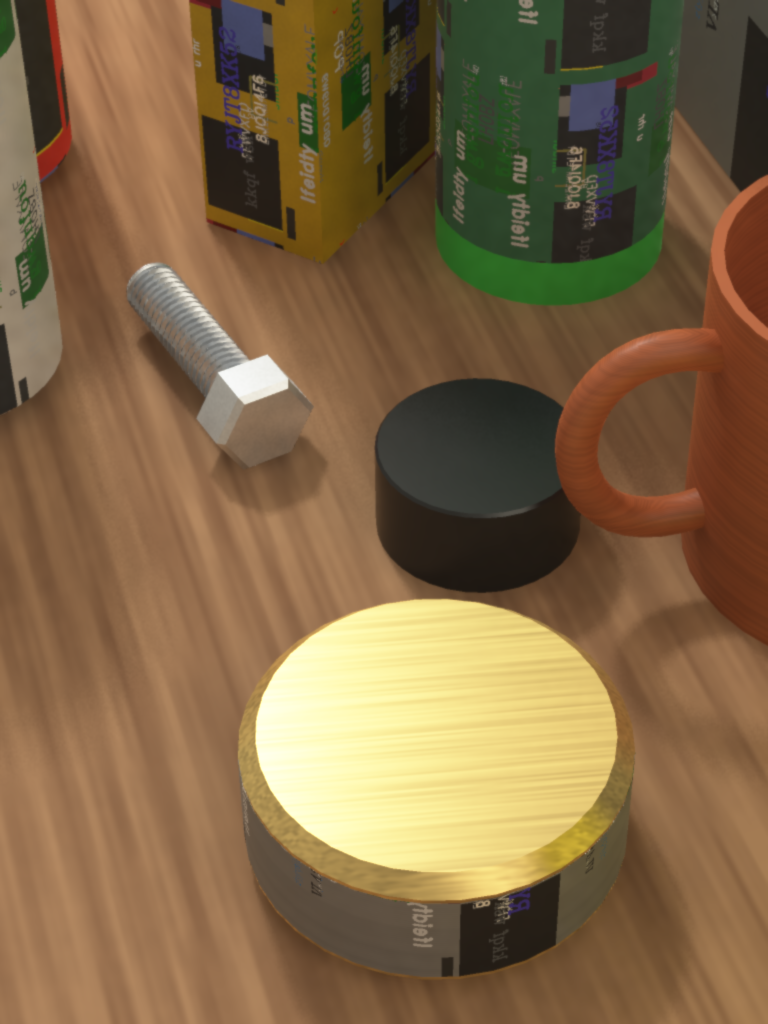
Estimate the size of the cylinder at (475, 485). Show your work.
Actual span ≈ 4.6 cm
Edge pixels: (375, 490), (559, 481)
Span in the image = √((559 − 375)² + (490 − 481)²) = 184 px
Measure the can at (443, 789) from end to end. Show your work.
Actual span ≈ 8.2 cm
Edge pixels: (240, 789), (631, 789)
Span in the image = 631 − 240 = 391 px
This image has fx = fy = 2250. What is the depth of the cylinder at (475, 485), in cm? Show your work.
Depth = focal length × actual span / span in the image = 2250 × 4.6 / 184 = 56.2 cm
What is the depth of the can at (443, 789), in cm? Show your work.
Depth = focal length × actual span / span in the image = 2250 × 8.2 / 391 = 47.2 cm
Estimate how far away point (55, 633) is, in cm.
55.0
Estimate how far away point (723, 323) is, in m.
0.51
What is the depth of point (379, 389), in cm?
61.6
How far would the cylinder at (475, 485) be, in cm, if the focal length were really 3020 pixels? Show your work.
Depth = focal length × actual span / span in the image = 3020 × 4.6 / 184 = 75.5 cm
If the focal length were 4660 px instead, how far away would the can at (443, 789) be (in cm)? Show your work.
Depth = focal length × actual span / span in the image = 4660 × 8.2 / 391 = 97.7 cm
